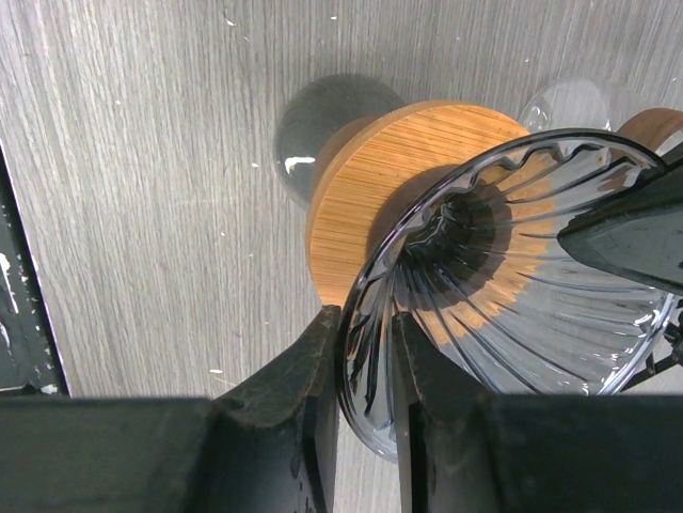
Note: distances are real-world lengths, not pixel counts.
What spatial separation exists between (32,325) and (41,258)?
0.158ft

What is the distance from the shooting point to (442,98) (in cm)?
29.5

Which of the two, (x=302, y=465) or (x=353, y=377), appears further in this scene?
(x=353, y=377)

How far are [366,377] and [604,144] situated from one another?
9.6cm

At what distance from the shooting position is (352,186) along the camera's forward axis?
15.5 cm

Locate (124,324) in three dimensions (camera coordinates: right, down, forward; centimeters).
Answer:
(-14.3, 4.5, 31.5)

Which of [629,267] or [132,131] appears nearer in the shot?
[629,267]

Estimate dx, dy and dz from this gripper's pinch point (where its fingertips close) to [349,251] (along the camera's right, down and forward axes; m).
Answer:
(-0.005, -0.022, 0.015)

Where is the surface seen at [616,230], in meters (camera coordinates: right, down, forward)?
(0.077, -0.007, 0.124)

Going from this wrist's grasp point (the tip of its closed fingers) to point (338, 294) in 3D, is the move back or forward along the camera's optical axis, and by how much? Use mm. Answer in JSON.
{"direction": "forward", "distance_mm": 22}

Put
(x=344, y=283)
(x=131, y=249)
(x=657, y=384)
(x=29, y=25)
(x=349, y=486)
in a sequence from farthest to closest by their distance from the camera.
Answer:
1. (x=657, y=384)
2. (x=349, y=486)
3. (x=131, y=249)
4. (x=29, y=25)
5. (x=344, y=283)

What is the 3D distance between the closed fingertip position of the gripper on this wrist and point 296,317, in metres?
0.203

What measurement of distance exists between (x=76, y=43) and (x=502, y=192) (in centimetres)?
22.0

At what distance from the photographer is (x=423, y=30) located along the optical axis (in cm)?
27.3

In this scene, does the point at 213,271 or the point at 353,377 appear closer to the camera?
the point at 353,377

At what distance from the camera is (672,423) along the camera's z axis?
0.031m

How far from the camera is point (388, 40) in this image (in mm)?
271

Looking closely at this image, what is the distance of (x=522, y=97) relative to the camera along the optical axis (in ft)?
1.010

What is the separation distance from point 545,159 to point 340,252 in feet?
0.241

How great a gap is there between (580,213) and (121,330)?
28.9 cm

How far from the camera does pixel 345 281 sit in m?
0.168

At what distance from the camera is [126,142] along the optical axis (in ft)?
0.868

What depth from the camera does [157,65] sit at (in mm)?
251

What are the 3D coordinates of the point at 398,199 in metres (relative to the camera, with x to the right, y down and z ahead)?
(0.020, -0.020, 0.159)

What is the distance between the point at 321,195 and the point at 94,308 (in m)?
0.217

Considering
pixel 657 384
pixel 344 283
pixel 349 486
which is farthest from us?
pixel 657 384

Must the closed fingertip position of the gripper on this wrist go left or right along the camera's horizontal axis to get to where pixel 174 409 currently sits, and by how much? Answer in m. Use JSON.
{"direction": "left", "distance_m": 0.021}
